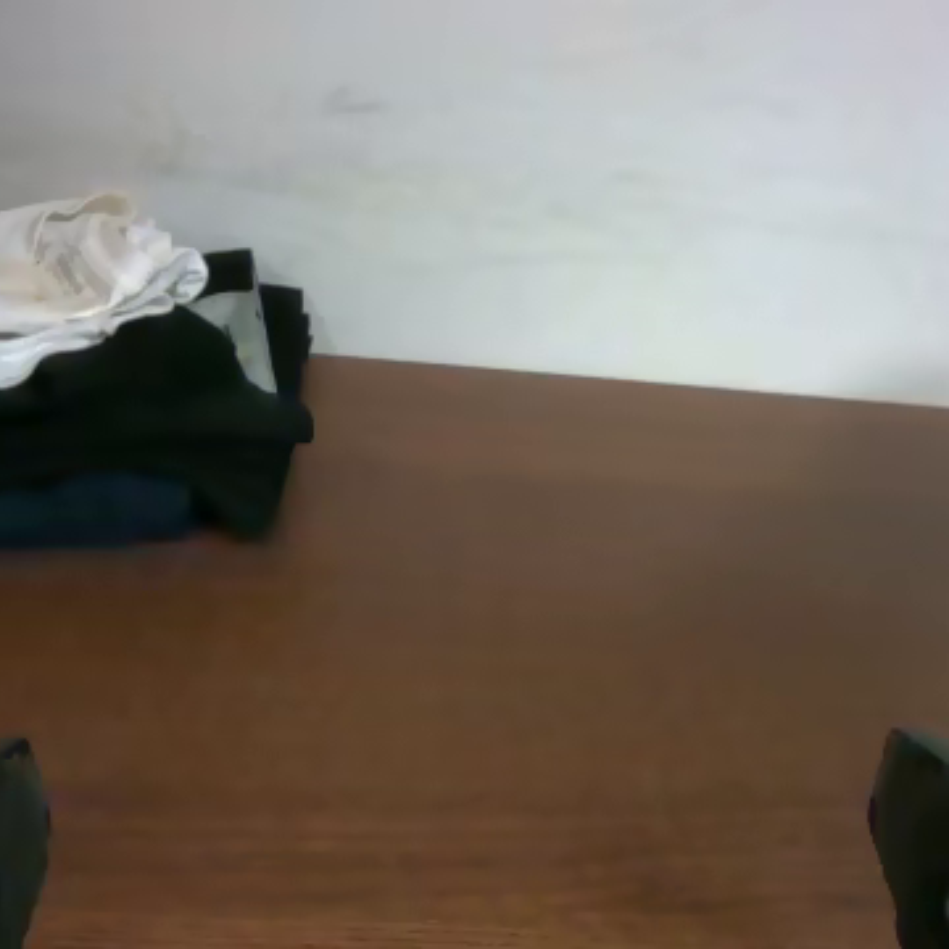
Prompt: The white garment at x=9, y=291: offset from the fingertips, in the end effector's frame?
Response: Left by 22.9 centimeters, down by 3.1 centimeters, forward by 35.0 centimeters.

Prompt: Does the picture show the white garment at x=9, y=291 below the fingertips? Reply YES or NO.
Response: NO.

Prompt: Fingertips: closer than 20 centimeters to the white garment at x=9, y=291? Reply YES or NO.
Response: NO.

